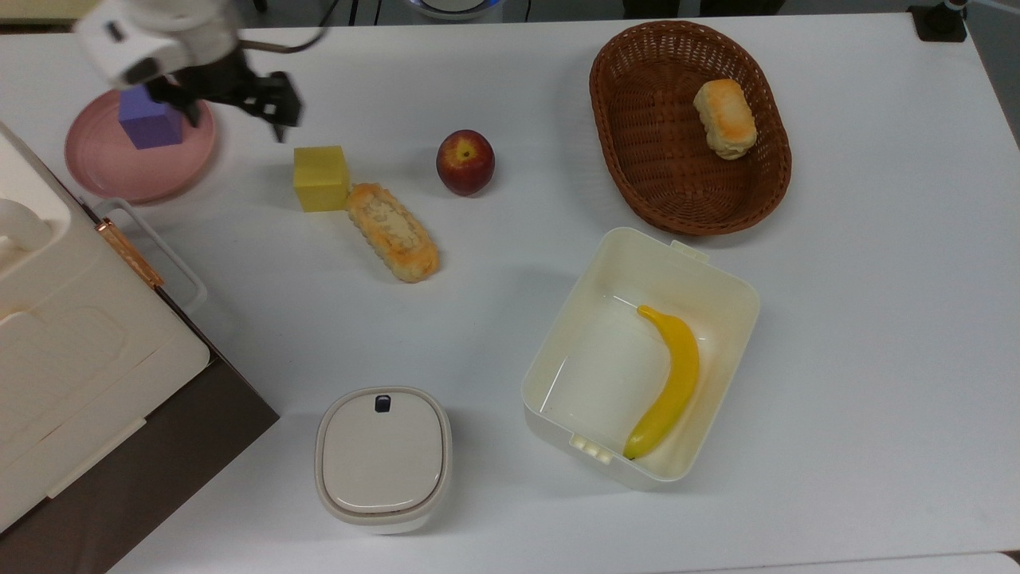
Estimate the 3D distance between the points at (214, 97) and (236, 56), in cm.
8.9
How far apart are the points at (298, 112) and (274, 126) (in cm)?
3.2
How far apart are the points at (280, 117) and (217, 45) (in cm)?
14.3
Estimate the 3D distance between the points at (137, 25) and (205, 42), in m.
0.050
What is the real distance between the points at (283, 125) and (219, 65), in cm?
12.7
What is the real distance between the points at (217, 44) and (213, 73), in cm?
4.2
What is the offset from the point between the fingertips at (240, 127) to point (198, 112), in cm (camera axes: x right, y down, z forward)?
-4.1, -1.4, -1.2
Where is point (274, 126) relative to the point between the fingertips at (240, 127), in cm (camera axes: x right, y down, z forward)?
4.9, 0.7, -3.4
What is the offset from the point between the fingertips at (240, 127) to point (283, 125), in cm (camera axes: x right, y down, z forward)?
5.6, 0.5, -2.8
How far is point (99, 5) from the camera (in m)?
0.577
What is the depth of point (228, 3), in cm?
57.4
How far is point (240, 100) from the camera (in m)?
0.694
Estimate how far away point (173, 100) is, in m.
0.728
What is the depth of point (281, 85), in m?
0.685
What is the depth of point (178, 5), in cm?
54.3
